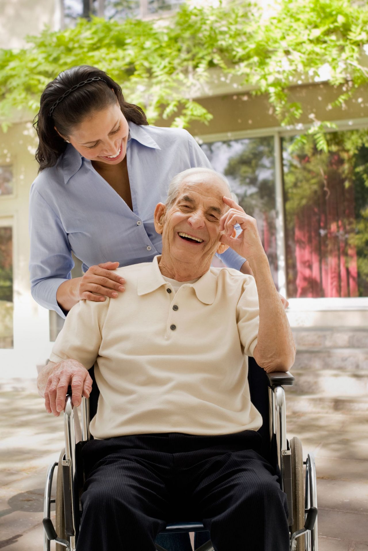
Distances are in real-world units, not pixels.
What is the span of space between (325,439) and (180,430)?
2.54m

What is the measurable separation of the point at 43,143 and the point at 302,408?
3.57 m

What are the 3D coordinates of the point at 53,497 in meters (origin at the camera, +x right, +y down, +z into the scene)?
(-0.70, 1.19, 3.07)

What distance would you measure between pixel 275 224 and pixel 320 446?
3245 mm

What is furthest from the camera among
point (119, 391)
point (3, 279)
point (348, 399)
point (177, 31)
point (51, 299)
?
point (3, 279)

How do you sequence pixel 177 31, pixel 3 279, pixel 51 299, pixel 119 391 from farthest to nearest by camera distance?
pixel 3 279
pixel 177 31
pixel 51 299
pixel 119 391

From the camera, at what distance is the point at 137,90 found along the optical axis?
636cm

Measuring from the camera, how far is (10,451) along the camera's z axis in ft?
12.7

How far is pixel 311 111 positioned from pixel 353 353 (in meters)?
2.62

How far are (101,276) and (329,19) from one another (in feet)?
16.3

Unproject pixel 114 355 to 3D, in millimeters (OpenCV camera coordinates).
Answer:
(-208, 242, 1728)

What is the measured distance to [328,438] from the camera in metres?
3.85

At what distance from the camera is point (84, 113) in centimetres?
182

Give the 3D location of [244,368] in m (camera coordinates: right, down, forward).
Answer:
(0.19, 0.29, 1.79)

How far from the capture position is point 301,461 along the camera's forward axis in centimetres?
166

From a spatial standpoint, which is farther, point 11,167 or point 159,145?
point 11,167

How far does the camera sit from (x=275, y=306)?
5.37 feet

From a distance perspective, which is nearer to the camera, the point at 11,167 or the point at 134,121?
the point at 134,121

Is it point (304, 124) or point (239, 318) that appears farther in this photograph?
point (304, 124)

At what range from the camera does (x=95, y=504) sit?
52.1 inches

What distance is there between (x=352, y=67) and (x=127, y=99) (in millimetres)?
2412

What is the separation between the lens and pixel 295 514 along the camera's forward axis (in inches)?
60.7

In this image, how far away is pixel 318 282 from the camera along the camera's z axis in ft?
20.8
